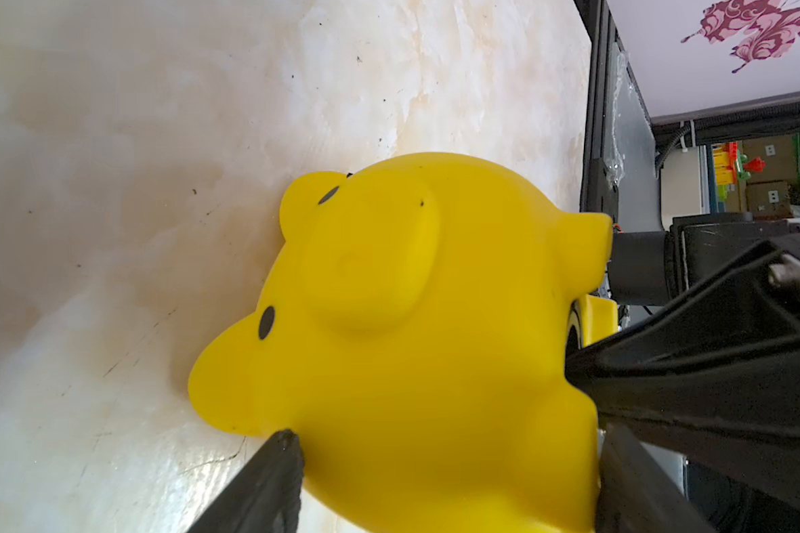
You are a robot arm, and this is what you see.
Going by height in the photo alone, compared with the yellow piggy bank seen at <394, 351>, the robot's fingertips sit lower.
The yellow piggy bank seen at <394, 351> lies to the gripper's left.
